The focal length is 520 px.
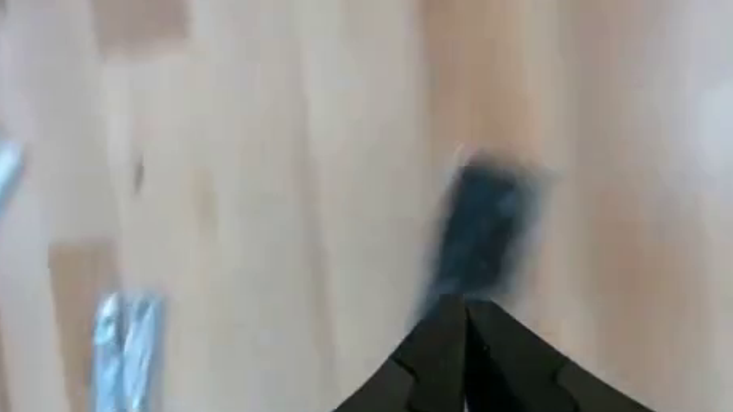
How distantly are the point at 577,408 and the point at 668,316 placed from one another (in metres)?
0.119

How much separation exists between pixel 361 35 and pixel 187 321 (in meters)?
0.132

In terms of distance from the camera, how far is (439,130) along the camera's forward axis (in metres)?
0.176

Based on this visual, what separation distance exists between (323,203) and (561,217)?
0.276ft

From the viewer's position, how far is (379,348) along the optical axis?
0.614 ft

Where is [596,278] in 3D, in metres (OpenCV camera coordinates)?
(0.074, 0.023, 0.160)

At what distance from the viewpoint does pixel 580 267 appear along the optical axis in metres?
0.161

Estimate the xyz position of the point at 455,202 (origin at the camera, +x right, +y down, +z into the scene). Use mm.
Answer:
(31, -1, 175)

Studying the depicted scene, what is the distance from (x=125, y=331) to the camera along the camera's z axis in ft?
0.747

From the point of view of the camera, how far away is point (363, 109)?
0.186 metres

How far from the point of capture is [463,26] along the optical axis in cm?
17.2

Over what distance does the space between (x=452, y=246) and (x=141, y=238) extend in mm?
131

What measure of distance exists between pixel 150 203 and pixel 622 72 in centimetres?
18.3

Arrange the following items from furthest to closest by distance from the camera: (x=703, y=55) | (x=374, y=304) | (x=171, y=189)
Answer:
(x=171, y=189), (x=374, y=304), (x=703, y=55)

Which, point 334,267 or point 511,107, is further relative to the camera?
point 334,267

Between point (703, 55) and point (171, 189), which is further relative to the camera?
point (171, 189)

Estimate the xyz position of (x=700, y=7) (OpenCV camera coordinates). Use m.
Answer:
(0.099, -0.059, 0.147)

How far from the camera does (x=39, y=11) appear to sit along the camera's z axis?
235 millimetres

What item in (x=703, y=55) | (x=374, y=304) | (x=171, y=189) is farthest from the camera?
(x=171, y=189)

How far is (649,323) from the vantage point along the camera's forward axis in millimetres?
155

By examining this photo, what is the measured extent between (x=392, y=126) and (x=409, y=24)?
0.035 meters

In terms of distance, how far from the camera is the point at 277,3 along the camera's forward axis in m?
0.195

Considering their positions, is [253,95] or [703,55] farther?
[253,95]
